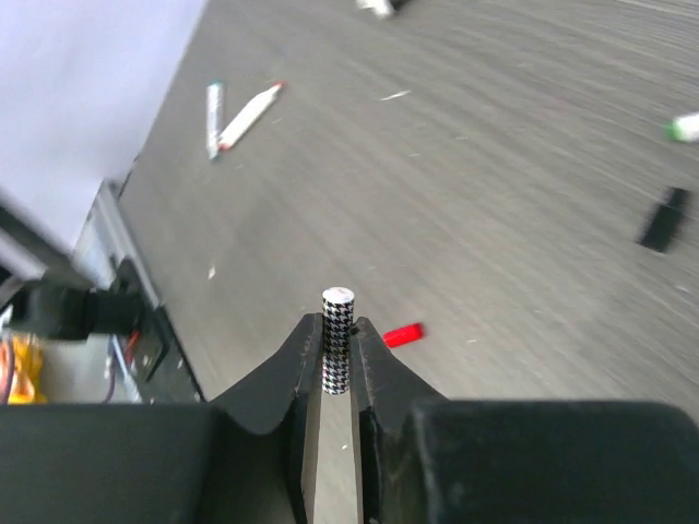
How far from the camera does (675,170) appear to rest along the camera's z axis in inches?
10.06

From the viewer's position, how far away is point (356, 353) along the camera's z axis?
0.364 feet

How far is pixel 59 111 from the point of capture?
71.9 cm

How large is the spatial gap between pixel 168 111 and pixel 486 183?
21.30 inches

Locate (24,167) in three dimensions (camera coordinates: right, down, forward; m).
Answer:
(-0.516, -0.150, 0.738)

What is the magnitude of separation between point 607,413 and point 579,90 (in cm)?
31.5

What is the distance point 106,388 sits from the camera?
0.696 m

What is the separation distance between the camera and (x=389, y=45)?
413mm

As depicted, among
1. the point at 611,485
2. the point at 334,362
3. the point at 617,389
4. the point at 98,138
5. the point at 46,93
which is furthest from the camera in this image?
the point at 98,138

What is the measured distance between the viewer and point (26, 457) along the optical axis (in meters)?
0.031

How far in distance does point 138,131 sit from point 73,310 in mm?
374

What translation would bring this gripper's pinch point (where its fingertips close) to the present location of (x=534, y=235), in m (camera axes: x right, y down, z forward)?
(0.123, -0.037, 0.153)

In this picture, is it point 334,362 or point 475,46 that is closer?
point 334,362

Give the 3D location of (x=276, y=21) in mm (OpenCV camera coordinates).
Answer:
(-83, -273, 536)

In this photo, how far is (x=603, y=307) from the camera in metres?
0.269

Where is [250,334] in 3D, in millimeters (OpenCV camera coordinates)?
(-102, 75, 484)

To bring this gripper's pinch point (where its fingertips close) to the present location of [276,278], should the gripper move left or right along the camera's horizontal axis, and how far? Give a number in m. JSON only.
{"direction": "left", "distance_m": 0.067}

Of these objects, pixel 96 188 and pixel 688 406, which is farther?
pixel 96 188

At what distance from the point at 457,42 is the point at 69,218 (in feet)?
2.449

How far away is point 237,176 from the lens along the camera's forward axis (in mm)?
542

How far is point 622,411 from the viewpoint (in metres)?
0.034

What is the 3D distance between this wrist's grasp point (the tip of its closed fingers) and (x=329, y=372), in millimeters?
16

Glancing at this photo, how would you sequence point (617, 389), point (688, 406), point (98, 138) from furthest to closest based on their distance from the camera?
point (98, 138) > point (617, 389) > point (688, 406)

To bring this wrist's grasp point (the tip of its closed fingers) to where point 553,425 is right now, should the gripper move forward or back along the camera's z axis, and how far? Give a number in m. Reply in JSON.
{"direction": "back", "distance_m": 0.116}

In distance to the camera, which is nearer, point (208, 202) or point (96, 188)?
point (208, 202)

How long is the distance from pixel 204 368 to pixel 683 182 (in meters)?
0.470

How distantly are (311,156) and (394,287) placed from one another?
168mm
